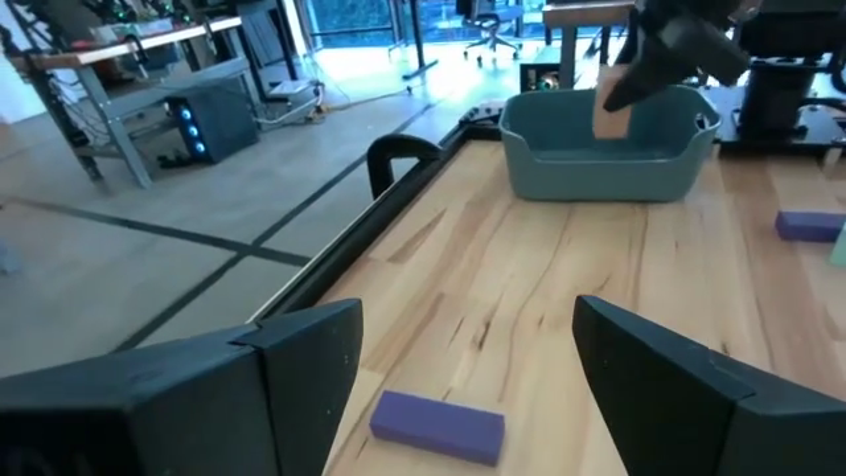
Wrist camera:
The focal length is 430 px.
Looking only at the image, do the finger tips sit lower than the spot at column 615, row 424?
no
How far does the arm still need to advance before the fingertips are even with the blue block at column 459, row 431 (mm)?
92 millimetres
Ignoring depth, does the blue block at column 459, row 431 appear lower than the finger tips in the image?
yes
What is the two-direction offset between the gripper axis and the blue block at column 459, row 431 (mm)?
7 millimetres right, 126 millimetres down
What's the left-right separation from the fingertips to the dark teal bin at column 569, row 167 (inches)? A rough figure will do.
5 inches right
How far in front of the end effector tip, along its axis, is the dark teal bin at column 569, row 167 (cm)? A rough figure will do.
33 centimetres
